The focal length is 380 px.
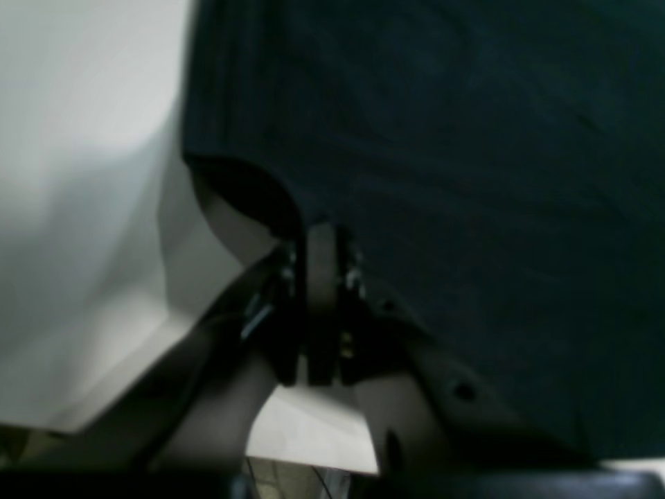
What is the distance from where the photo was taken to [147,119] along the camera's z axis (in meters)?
0.187

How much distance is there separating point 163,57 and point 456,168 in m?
0.166

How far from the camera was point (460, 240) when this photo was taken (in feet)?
0.648

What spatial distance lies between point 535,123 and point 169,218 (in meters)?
0.211

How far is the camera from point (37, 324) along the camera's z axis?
0.157m

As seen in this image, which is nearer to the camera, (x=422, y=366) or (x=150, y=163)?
(x=422, y=366)

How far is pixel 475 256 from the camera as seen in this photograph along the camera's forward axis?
198 millimetres

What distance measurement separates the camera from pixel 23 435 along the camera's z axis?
14.6 cm

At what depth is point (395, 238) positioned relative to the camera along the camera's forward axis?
0.622ft

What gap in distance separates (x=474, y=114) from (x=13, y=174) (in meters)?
0.239

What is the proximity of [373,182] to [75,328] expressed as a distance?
155 millimetres

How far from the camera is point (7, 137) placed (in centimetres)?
17.0

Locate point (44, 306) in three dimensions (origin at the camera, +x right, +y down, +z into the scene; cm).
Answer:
(-12.8, 2.5, 15.9)

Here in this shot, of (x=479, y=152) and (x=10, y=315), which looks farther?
(x=479, y=152)

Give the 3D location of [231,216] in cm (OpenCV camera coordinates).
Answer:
(-4.9, -1.6, 17.8)

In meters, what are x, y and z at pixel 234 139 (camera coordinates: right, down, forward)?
(-0.048, -0.053, 0.181)

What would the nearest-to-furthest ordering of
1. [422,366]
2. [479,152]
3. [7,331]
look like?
[422,366], [7,331], [479,152]

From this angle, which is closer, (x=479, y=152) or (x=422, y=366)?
(x=422, y=366)

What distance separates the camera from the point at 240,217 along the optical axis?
0.176 meters

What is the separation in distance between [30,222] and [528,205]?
25.1 cm

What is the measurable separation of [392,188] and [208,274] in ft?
0.331

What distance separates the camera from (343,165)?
191mm

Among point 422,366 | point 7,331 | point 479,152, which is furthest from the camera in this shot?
point 479,152
